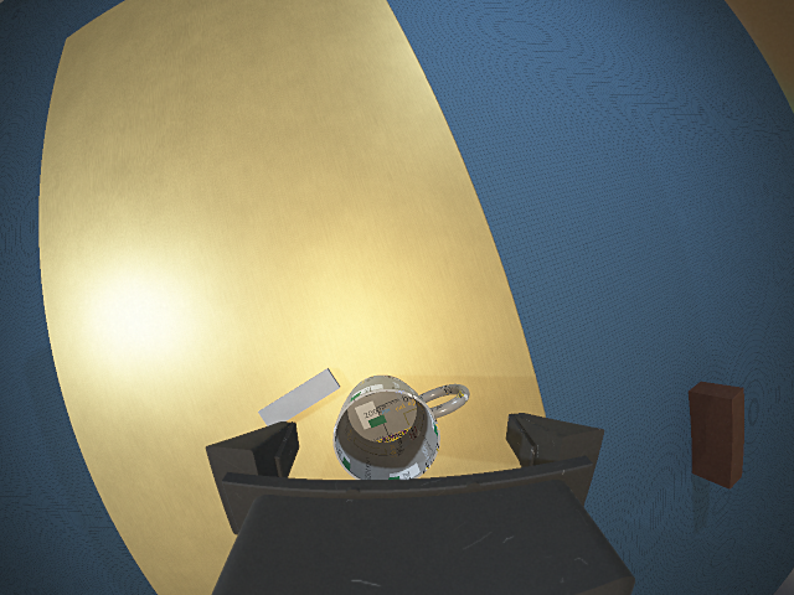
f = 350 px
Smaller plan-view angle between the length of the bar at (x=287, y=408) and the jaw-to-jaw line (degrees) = 31
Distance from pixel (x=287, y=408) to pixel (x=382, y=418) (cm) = 10
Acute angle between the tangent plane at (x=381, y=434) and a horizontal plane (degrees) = 0
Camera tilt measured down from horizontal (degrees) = 84
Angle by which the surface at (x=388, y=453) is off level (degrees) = 86
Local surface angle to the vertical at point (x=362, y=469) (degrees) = 1
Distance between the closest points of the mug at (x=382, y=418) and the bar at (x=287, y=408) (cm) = 1
